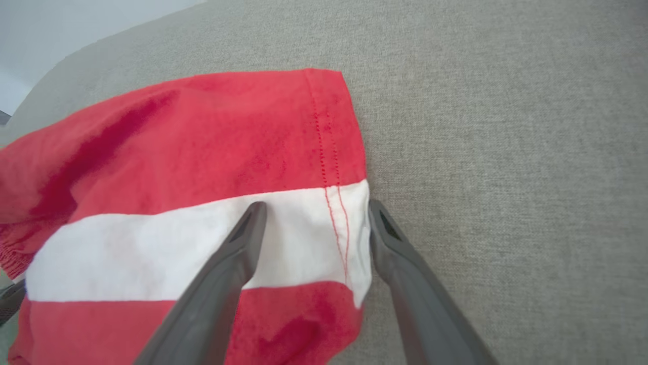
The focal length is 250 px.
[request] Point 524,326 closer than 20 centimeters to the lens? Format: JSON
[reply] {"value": true}
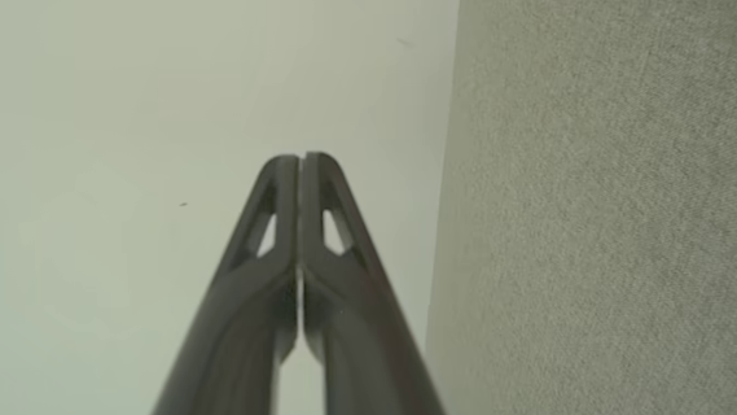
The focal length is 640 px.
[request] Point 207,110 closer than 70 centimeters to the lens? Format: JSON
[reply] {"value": true}
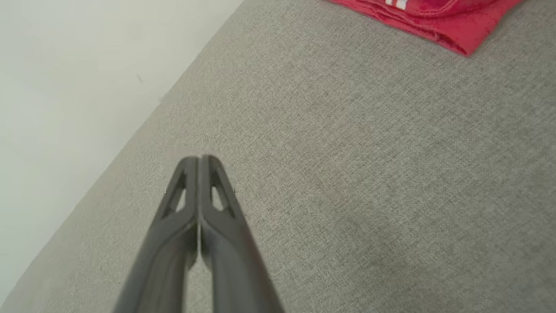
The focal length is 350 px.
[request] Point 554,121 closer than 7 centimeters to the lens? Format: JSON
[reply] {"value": false}
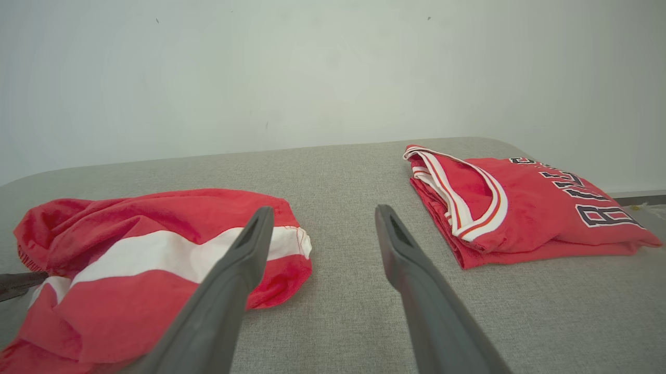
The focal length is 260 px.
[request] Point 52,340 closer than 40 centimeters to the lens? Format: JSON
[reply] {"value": true}
